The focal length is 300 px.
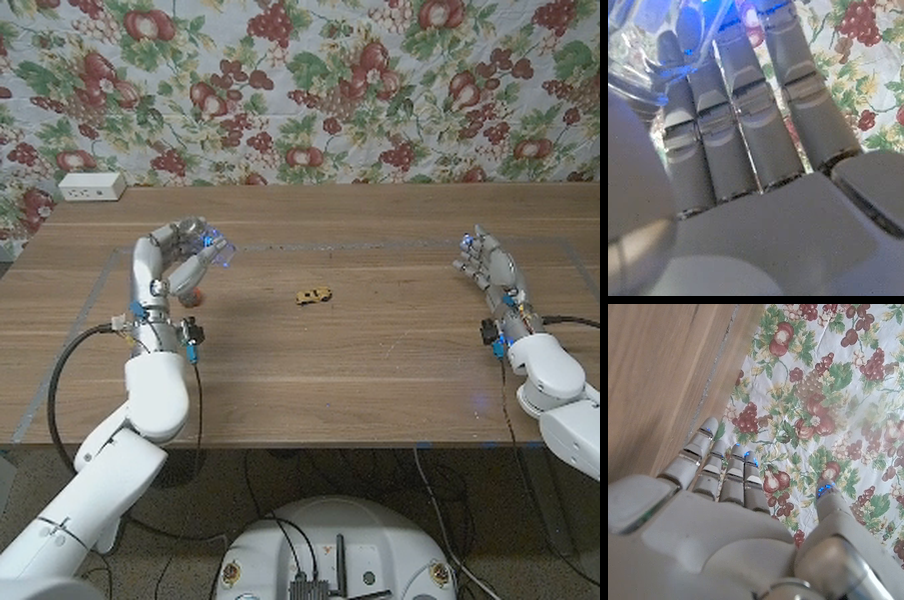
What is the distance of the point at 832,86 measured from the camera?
0.634m

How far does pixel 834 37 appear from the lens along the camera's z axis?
1.939ft

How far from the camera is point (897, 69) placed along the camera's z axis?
2.052 ft

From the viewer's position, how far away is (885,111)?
66.5 centimetres

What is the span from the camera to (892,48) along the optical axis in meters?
0.608
